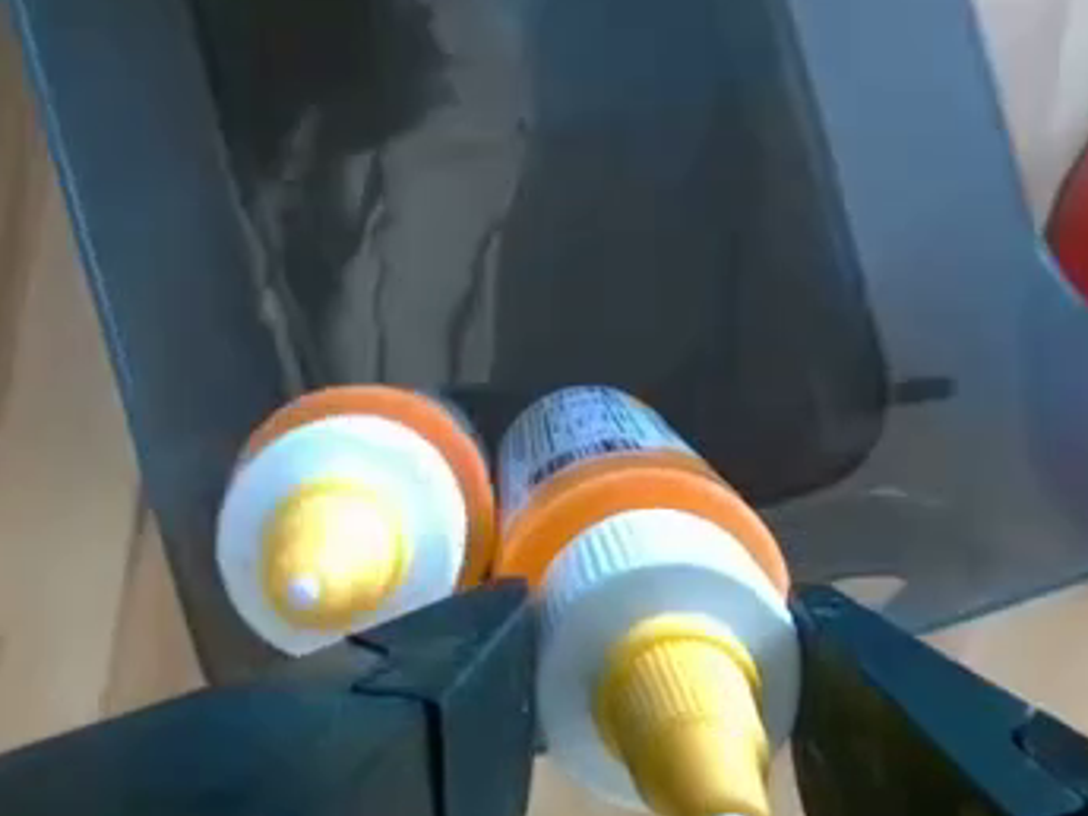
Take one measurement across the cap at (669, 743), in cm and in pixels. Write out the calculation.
Physical span ≈ 1.4 cm
Opposite edges: (613, 751), (764, 730)
Span in the image = √((764 − 613)² + (751 − 730)²) = 152 px
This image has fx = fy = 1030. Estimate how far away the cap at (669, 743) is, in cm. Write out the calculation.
Depth = focal length × physical span / span in the image = 1030 × 1.4 / 152 = 9.5 cm
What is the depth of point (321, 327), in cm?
20.6
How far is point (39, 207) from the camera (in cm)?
20.3
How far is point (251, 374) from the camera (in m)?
0.20
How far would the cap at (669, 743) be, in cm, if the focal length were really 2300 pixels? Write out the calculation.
Depth = focal length × physical span / span in the image = 2300 × 1.4 / 152 = 21.2 cm
